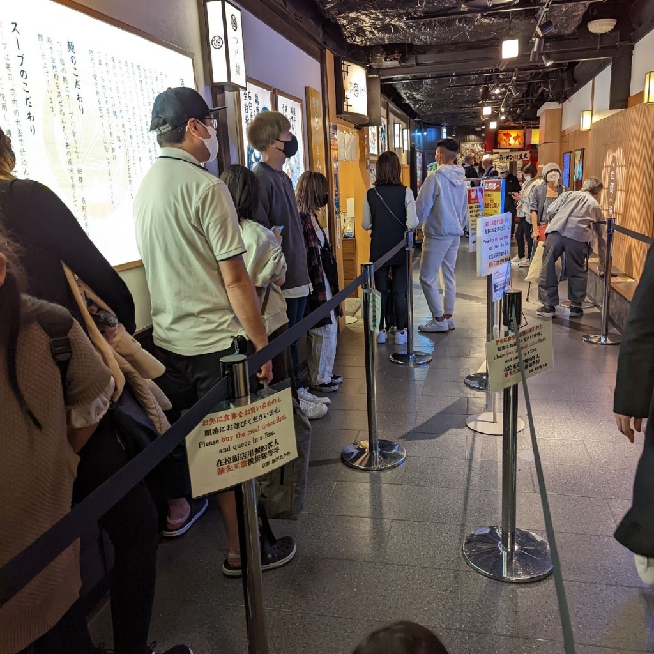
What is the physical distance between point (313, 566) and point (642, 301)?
1514mm

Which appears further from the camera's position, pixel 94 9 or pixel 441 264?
pixel 441 264

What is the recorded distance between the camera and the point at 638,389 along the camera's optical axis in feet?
5.68

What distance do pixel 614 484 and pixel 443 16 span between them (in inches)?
205

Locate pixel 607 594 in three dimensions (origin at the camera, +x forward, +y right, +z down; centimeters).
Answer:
(199, 98, 94)

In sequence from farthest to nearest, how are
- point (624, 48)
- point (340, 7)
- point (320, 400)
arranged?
point (624, 48) > point (340, 7) > point (320, 400)

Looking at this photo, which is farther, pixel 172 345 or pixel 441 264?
pixel 441 264

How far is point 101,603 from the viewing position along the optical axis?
2.10 m

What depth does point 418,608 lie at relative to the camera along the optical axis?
77.6 inches

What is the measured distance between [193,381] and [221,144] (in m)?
1.83

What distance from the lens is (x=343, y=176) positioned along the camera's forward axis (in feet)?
26.3

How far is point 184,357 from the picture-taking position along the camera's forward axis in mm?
2115

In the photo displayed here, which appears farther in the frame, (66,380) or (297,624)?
(297,624)

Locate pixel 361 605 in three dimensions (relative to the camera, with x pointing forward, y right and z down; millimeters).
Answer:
(1999, 122, 979)

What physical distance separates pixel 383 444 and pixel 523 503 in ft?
2.81

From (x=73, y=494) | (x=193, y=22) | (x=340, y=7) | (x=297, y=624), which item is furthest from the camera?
(x=340, y=7)

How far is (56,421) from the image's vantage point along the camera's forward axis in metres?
1.24

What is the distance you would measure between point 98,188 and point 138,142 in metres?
0.39

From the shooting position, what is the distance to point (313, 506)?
2.65 metres

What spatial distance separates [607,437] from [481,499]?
104 centimetres

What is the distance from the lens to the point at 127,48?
7.99ft

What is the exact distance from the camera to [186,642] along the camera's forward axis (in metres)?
1.88

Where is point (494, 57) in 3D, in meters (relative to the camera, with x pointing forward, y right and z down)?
(8.06, 2.36, -3.82)
